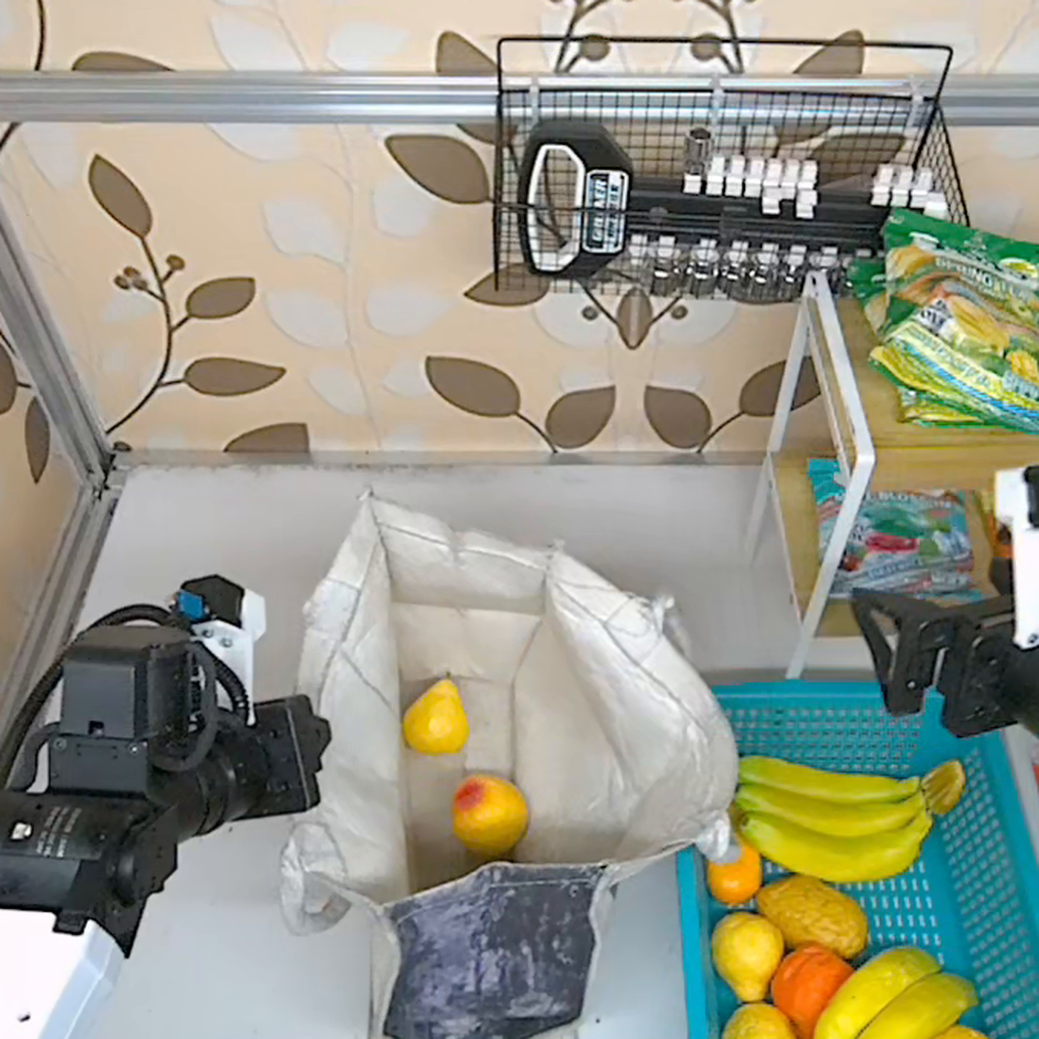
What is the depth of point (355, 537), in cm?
79.3
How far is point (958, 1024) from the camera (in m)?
0.798
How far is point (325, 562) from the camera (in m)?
0.783
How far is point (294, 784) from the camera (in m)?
0.658
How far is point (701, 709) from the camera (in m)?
0.789
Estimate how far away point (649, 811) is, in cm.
86.4
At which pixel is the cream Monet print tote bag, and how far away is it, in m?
(600, 697), 0.840 m
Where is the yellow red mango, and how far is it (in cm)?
(490, 814), 89.7 cm
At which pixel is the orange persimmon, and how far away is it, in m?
(807, 980), 0.814 m
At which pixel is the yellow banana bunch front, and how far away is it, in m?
(888, 1007), 0.786 m
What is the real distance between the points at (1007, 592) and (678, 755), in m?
0.266
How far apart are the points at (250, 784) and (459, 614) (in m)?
0.324
